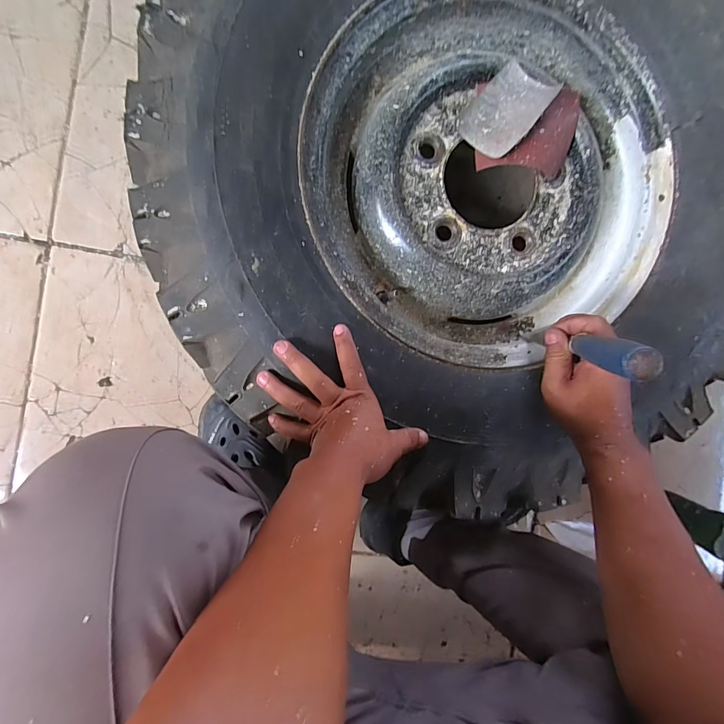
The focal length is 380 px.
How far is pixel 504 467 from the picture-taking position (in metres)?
0.42

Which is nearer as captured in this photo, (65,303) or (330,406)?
(330,406)

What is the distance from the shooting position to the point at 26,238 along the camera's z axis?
53.0 cm

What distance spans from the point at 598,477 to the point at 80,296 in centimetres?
67.0

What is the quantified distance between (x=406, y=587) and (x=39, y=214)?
785 mm

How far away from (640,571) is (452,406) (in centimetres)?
19.9

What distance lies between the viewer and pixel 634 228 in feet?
1.56

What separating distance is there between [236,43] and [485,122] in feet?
0.90

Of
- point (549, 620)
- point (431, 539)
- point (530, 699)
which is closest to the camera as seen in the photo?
point (530, 699)

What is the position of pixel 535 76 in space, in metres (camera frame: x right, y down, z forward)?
(0.202, -0.331, 0.442)

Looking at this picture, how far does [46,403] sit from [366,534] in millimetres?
497

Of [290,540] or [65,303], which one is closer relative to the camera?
[290,540]

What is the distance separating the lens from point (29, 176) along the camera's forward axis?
52.7 cm

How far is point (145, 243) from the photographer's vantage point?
0.37 meters

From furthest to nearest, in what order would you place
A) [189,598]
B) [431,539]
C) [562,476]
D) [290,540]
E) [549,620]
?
[431,539]
[562,476]
[549,620]
[290,540]
[189,598]

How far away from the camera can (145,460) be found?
0.606ft

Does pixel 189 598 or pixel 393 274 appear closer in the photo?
pixel 189 598

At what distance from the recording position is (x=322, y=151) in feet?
1.37

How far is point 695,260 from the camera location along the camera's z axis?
44.8 centimetres

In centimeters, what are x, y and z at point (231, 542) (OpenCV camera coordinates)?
(-6.8, 9.3, 19.6)

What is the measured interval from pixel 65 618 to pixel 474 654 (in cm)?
70.8

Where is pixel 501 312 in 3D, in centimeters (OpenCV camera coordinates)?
(17.4, -6.2, 47.5)

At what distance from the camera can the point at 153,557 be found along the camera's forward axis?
6.17 inches
